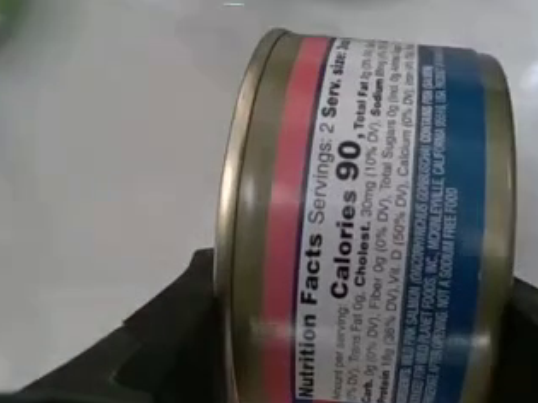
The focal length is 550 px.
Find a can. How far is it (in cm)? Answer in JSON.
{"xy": [366, 214], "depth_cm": 7.8}
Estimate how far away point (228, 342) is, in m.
0.083
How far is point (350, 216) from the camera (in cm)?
7.8
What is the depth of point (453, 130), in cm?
8.2
